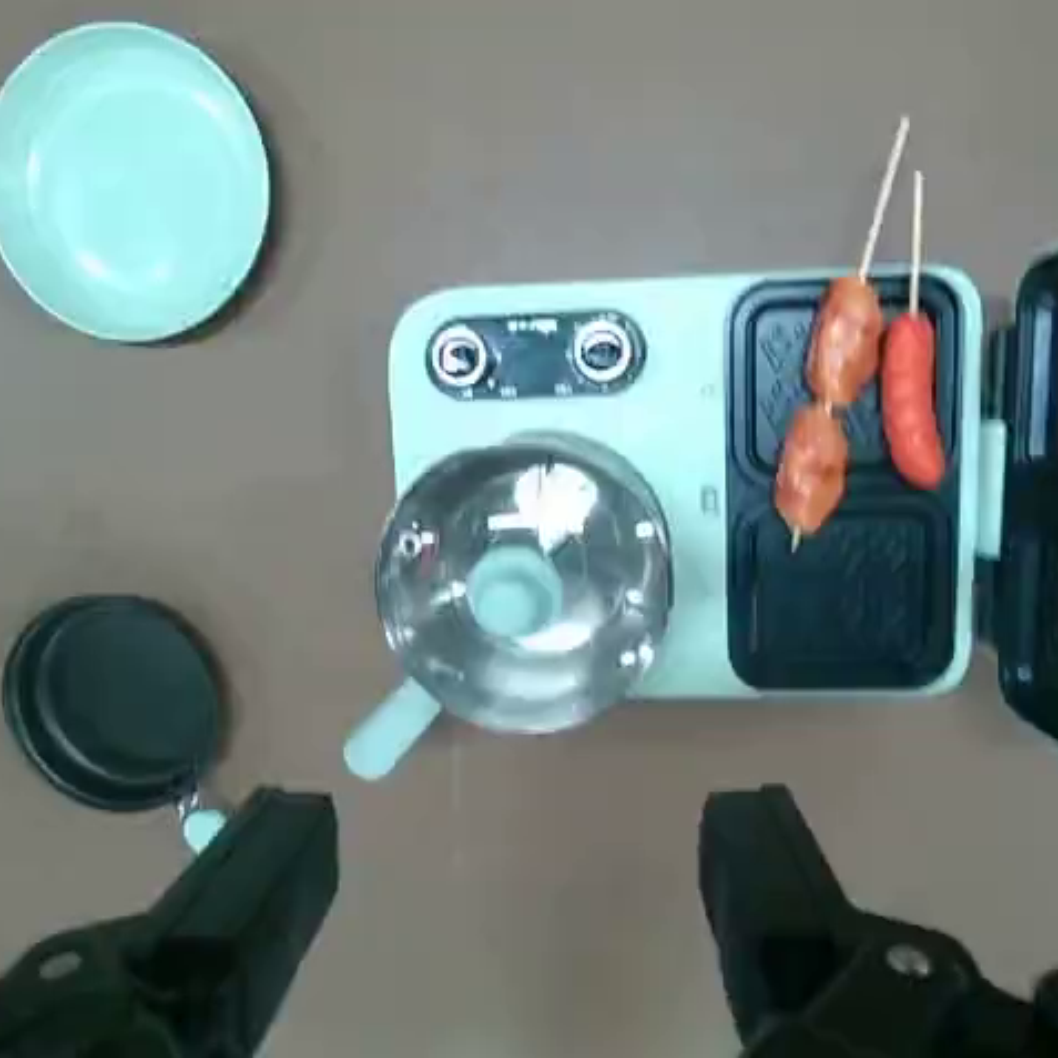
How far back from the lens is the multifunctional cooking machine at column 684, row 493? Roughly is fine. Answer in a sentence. Measured from the camera, the multifunctional cooking machine at column 684, row 493 is 52 cm away.
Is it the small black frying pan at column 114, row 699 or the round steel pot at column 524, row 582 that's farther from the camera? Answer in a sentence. Checking the small black frying pan at column 114, row 699 against the round steel pot at column 524, row 582, the farther from the camera turns out to be the small black frying pan.
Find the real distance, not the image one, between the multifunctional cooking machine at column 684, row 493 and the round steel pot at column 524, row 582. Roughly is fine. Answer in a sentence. From the multifunctional cooking machine at column 684, row 493 to the round steel pot at column 524, row 582 it is 15 cm.
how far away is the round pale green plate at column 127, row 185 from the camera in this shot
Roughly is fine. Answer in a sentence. The round pale green plate at column 127, row 185 lies at roughly 57 cm from the camera.
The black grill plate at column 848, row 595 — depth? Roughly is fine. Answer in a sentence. The black grill plate at column 848, row 595 lies at roughly 52 cm from the camera.
